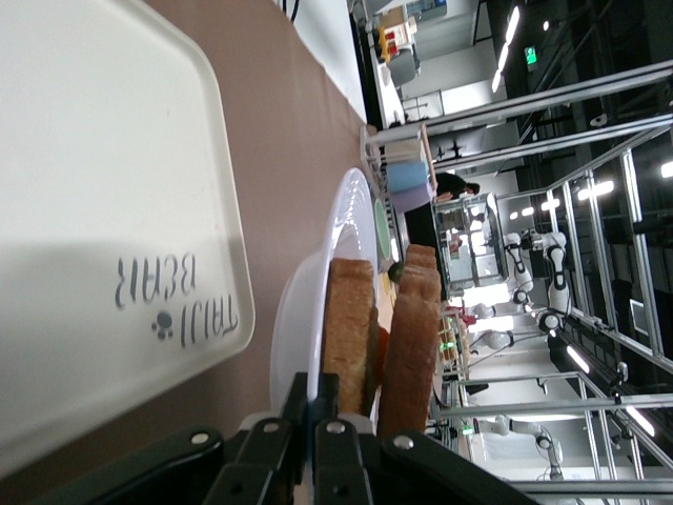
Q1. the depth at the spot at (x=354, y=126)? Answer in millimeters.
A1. roughly 1074 mm

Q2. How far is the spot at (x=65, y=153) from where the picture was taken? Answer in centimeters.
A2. roughly 22.1 cm

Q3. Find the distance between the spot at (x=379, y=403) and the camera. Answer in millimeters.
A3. roughly 162 mm

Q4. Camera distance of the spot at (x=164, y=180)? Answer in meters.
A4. roughly 0.297 m

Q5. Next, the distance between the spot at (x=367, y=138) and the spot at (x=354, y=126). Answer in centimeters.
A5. roughly 8.1 cm

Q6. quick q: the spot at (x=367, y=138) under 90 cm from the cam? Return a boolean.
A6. false

